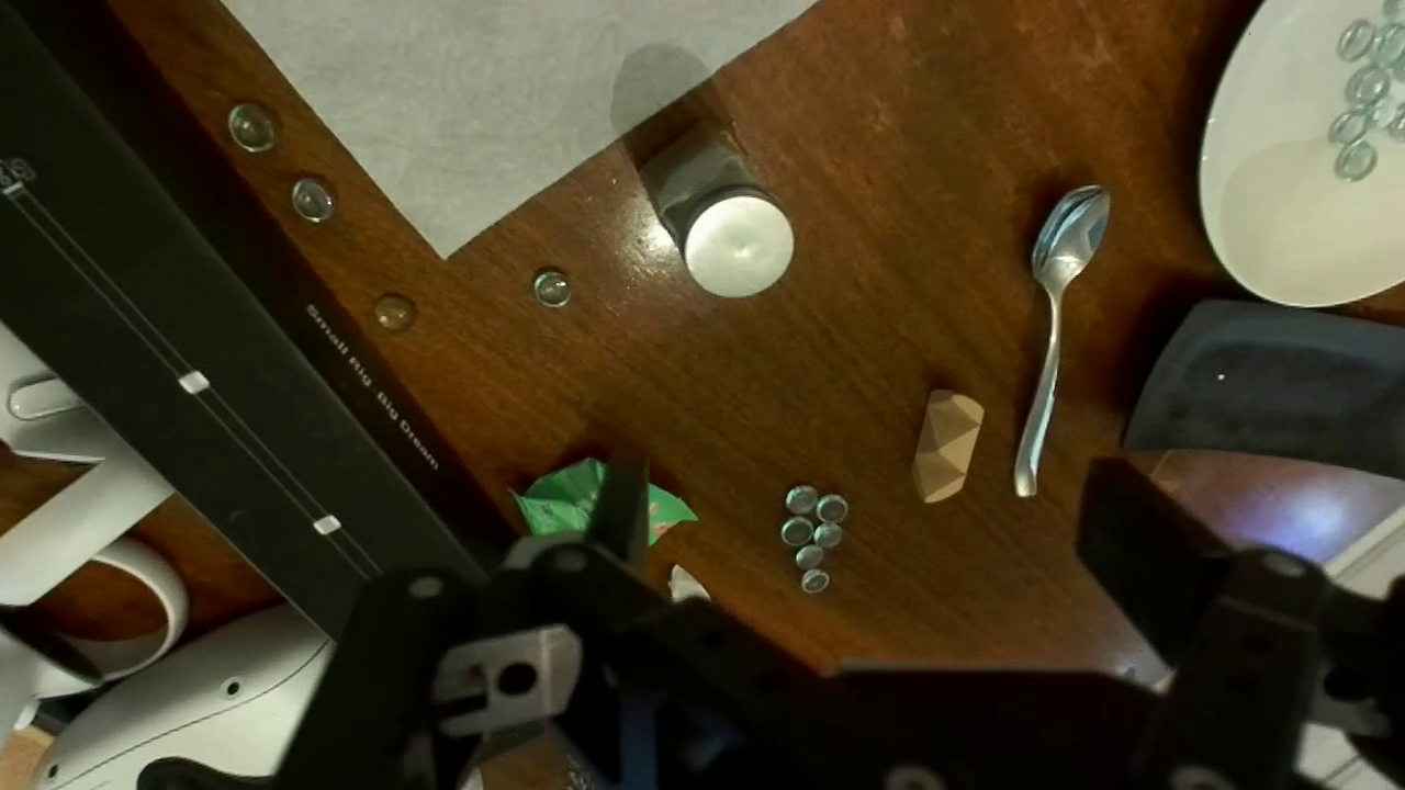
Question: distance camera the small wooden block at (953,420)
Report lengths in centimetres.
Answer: 47.4 centimetres.

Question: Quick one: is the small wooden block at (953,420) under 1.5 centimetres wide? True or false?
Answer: False.

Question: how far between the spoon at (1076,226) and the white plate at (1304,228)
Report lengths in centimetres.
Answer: 14.9 centimetres.

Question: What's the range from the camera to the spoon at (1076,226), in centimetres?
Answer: 42.3 centimetres.

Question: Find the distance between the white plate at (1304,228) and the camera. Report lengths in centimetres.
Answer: 45.8 centimetres.

